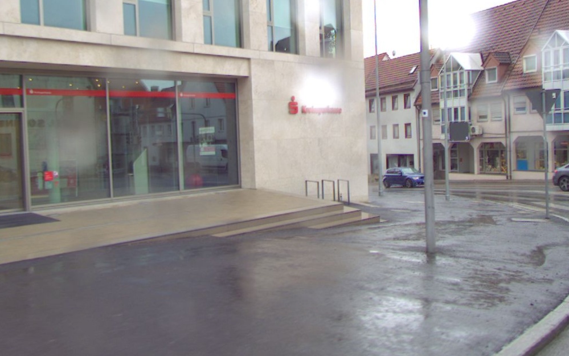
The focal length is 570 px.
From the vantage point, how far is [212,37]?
54.9 feet

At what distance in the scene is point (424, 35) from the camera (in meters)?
8.81

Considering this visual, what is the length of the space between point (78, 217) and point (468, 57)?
4256 centimetres

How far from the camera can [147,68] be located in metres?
15.0

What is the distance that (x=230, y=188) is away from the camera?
17.7m

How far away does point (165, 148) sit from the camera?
66104mm

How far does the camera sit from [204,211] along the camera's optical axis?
1256cm

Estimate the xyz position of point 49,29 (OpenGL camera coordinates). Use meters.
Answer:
(-5.49, 3.32, -12.58)

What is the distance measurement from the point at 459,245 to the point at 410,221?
3.88 m

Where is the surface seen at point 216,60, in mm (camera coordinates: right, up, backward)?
(-2062, 3387, -16688)

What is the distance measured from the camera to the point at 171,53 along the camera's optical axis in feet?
50.6

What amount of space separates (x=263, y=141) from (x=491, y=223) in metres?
7.41

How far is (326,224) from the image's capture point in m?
12.0

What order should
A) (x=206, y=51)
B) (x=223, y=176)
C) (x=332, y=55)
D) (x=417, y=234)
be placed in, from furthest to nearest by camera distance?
1. (x=332, y=55)
2. (x=223, y=176)
3. (x=206, y=51)
4. (x=417, y=234)

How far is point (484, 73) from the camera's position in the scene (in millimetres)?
48350

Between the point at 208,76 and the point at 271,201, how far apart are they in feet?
17.7

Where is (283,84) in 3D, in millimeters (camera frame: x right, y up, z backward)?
(-54, 2987, -18824)

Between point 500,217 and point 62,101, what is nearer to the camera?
point 500,217

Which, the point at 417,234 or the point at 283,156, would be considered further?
the point at 283,156

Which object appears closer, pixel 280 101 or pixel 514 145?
pixel 280 101

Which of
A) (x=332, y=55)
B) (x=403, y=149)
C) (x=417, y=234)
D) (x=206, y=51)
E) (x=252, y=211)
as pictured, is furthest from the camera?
(x=403, y=149)

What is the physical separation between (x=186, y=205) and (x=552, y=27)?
130 feet

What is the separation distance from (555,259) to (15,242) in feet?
27.4
